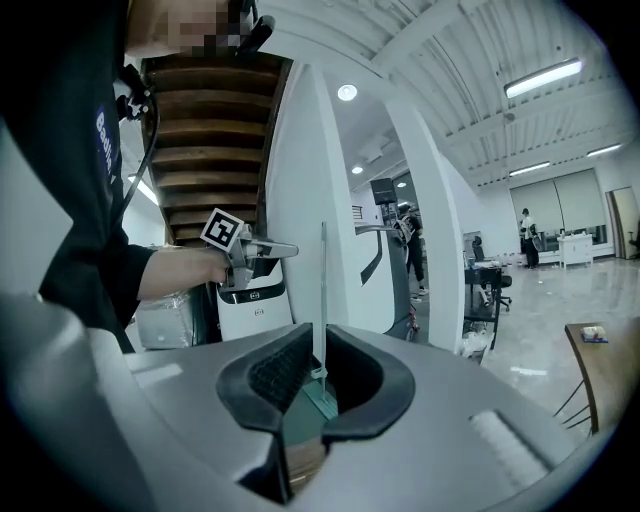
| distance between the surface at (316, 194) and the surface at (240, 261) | 63.4 cm |
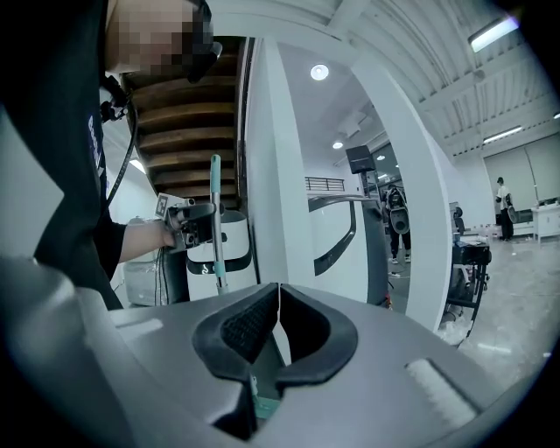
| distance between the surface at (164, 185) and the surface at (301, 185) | 202.8 cm |
